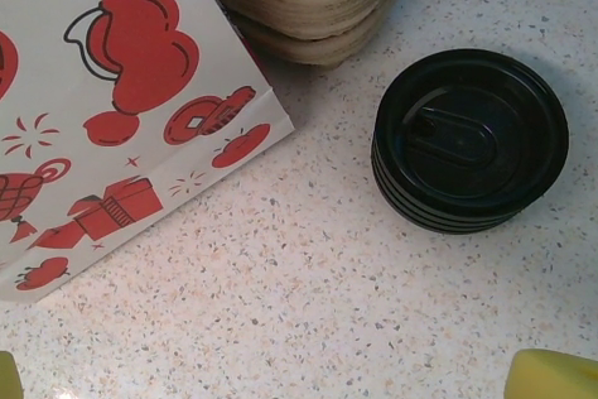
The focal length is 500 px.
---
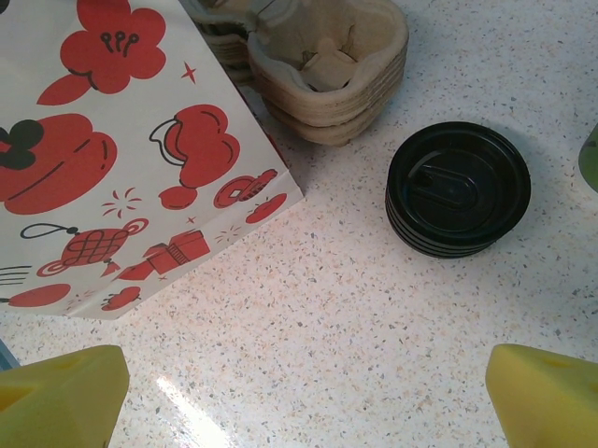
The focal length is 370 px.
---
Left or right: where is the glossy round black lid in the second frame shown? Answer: Right.
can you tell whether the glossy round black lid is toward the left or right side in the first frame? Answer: Right.
